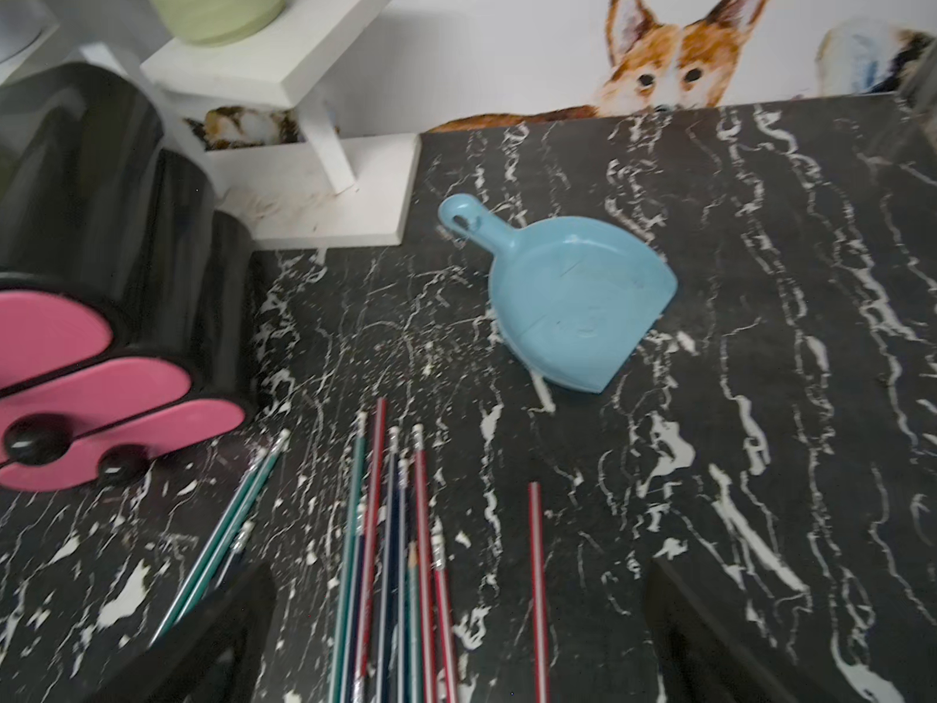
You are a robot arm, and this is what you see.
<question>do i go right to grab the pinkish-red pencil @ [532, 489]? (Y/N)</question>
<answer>Y</answer>
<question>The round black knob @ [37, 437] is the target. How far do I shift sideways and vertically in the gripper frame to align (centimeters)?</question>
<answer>In the end effector's frame, pointing the fingers straight at the round black knob @ [37, 437] calls for a shift of 25.4 cm to the left and 5.7 cm down.</answer>
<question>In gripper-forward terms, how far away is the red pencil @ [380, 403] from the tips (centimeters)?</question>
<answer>Around 20.2 cm forward.</answer>
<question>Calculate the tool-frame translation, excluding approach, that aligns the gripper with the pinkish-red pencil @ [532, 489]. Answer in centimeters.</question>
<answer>You'd move 4.8 cm to the right and 10.7 cm down.</answer>
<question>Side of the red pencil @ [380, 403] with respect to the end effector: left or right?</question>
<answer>Left for the red pencil @ [380, 403].</answer>
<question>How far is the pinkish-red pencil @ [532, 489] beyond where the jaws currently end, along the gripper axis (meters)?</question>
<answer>Still 0.140 m.</answer>
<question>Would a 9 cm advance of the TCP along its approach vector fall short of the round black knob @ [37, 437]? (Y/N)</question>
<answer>Y</answer>
